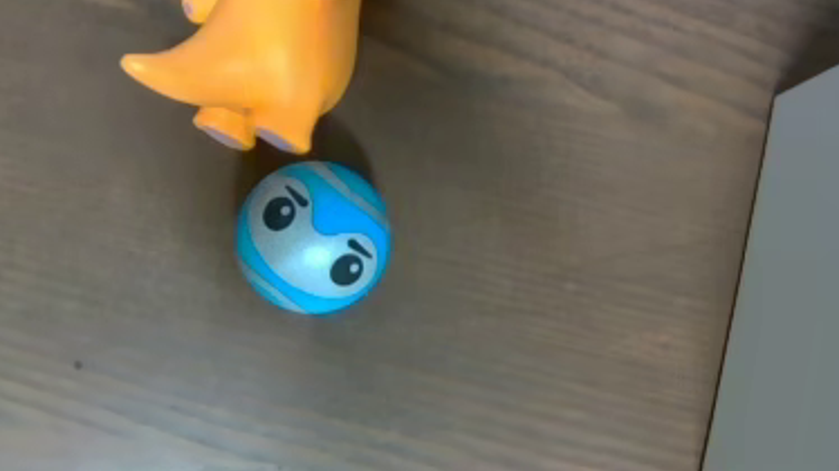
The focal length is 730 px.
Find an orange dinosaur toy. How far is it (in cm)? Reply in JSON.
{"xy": [261, 68], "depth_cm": 26.0}
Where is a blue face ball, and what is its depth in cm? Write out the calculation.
Location: (310, 236)
Endpoints: (236, 237), (391, 237)
Size in pixels = 391 - 236 = 155 px
Physical size ≈ 5.6 cm
Depth = focal length * physical size / size in pixels = 730 * 5.6 / 155 = 26.4 cm
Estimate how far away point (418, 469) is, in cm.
31.1
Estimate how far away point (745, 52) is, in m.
0.34
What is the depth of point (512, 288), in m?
0.32
